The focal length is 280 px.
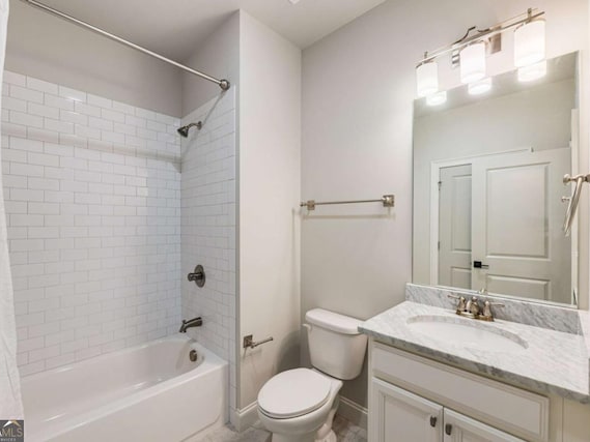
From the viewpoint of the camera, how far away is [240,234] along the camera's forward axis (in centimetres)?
176

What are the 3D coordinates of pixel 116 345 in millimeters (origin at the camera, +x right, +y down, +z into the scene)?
(-1309, 910, 2026)

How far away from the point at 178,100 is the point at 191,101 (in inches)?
7.9

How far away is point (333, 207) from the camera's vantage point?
77.6 inches

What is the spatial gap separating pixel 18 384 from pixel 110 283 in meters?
1.14

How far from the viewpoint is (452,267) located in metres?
1.49

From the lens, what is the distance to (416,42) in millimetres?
1594

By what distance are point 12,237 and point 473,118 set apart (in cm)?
264

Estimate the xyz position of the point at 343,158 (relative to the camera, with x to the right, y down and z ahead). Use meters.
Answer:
(0.33, -0.42, 1.91)

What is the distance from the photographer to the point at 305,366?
2.14 metres

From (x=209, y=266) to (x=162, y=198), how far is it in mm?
736

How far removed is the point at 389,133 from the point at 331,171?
459mm

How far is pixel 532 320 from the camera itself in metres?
1.24

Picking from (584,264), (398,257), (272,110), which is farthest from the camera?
(272,110)

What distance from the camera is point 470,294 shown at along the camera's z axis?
1.40m

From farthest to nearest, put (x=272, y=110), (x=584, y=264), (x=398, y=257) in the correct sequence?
(x=272, y=110), (x=398, y=257), (x=584, y=264)

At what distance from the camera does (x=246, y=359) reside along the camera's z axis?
5.93 feet

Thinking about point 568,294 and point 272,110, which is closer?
point 568,294

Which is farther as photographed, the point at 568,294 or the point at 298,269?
the point at 298,269

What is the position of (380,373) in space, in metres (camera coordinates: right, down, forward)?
(0.36, 0.65, 1.20)

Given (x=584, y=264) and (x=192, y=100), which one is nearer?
(x=584, y=264)

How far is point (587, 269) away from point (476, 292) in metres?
0.41

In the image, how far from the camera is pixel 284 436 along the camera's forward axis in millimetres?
1457
